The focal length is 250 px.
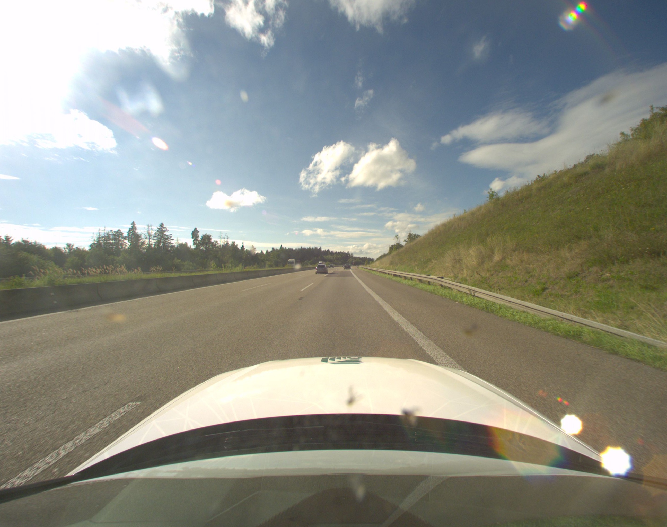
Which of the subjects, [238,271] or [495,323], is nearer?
[495,323]

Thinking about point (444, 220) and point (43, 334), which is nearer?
point (43, 334)

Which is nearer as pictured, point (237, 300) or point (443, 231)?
point (237, 300)

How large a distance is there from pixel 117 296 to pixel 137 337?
9.00 m

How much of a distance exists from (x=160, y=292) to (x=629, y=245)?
68.1 feet

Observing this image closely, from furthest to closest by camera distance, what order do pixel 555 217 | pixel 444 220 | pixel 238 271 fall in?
1. pixel 444 220
2. pixel 238 271
3. pixel 555 217

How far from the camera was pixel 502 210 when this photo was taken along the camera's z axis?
25.2 metres

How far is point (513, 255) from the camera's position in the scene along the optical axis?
14000 mm

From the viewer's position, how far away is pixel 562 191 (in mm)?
18916

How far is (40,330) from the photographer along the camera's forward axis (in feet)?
20.3

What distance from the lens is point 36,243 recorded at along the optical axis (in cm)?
6962

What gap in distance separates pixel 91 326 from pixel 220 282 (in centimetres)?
1596

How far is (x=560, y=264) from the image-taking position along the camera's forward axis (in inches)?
402

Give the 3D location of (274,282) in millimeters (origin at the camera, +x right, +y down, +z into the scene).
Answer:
(-5344, 1749, 21047)

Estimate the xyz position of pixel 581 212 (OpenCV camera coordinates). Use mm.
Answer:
(13252, -2644, 13584)

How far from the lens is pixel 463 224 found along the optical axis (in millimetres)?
32108

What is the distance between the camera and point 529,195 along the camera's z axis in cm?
2260

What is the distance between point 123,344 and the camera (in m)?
4.90

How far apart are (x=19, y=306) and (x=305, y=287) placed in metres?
12.1

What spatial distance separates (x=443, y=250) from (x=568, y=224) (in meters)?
13.5

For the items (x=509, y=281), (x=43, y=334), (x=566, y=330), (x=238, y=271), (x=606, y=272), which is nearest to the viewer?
(x=566, y=330)

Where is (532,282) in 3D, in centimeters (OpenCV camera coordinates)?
(837, 85, 1073)

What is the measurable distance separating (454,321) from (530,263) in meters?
8.55
